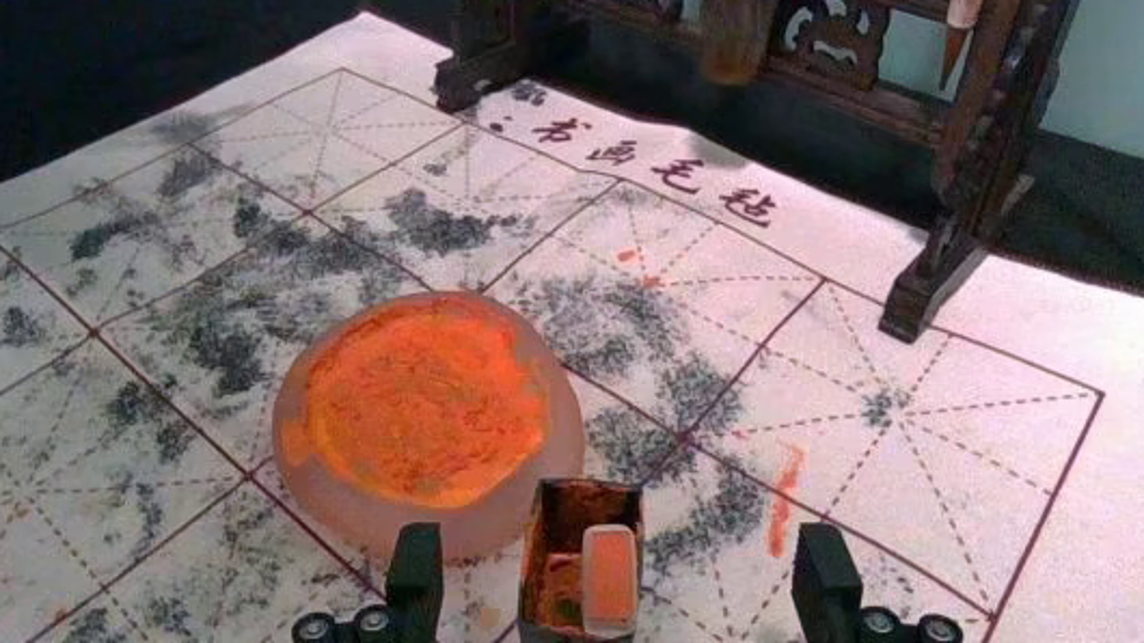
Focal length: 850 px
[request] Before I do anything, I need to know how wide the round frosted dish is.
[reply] 9 cm wide.
